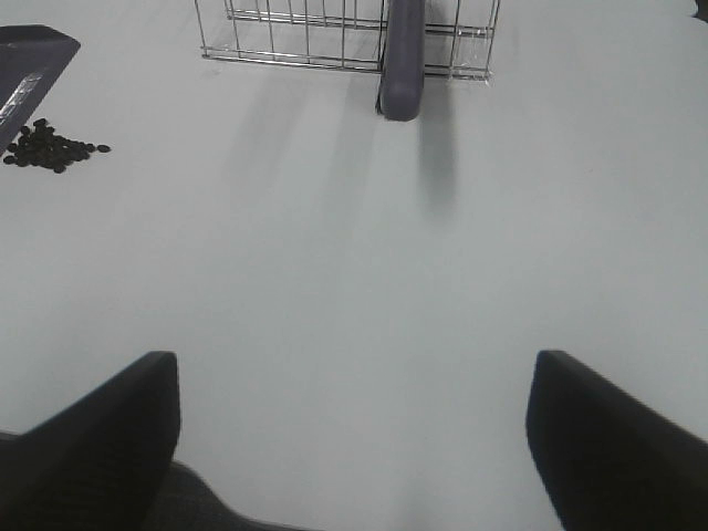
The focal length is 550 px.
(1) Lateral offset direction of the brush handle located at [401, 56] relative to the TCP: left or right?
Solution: Right
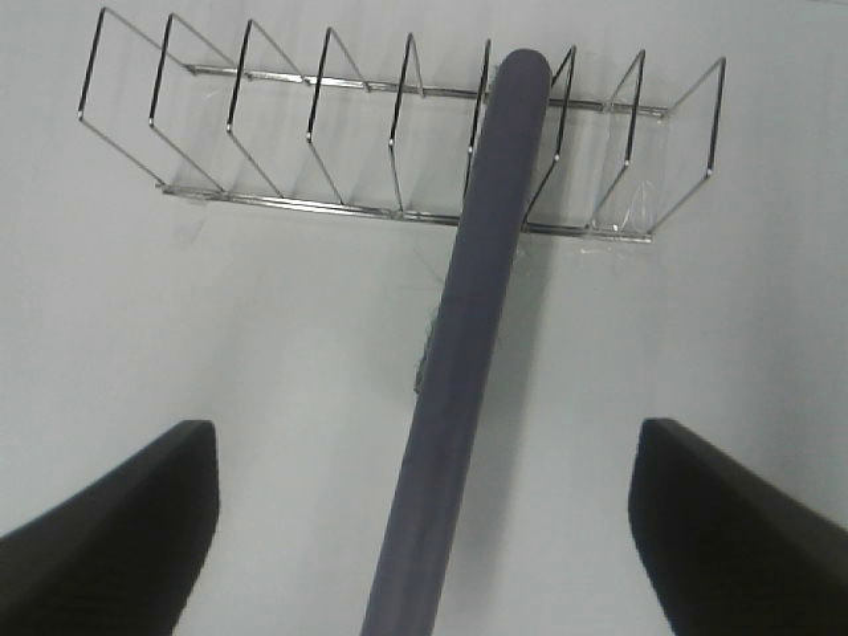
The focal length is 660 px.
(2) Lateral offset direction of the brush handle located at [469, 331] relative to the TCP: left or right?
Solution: Right
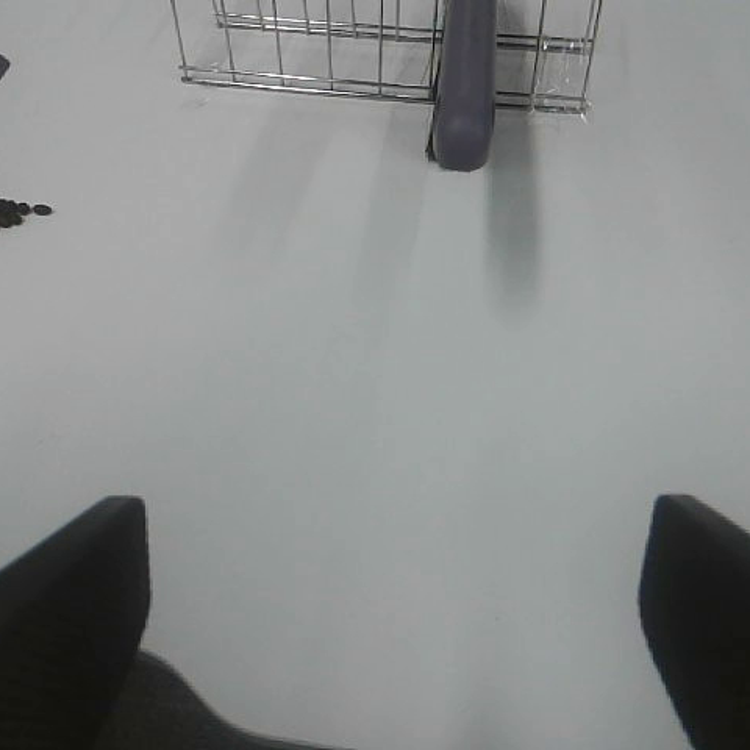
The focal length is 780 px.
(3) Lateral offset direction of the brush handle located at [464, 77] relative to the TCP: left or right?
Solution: Right
